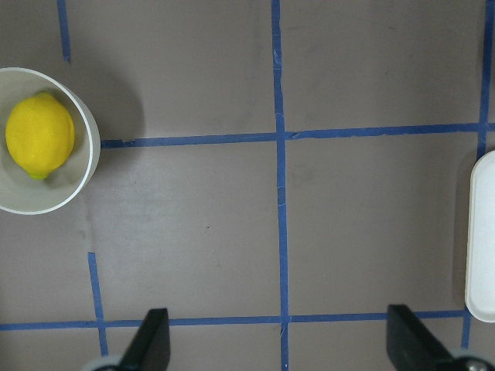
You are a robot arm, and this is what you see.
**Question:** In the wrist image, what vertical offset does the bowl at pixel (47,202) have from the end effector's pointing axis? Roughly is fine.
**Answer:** 14mm up

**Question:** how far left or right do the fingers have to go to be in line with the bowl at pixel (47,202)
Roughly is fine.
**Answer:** 233mm to the left

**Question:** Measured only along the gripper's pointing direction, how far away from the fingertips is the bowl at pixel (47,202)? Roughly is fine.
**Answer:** 235mm

